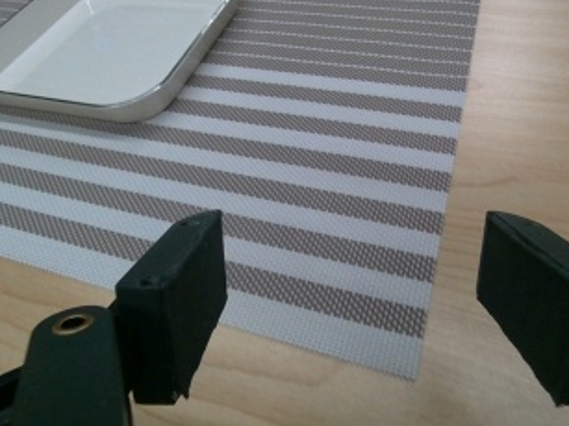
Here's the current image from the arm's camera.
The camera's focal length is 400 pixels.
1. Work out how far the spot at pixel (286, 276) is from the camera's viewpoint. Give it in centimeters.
16.5
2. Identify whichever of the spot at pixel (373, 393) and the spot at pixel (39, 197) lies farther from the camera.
spot at pixel (39, 197)
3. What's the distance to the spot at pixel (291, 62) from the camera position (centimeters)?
24.5
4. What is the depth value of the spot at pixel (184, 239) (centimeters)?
8.4
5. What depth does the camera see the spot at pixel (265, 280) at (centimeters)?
16.6
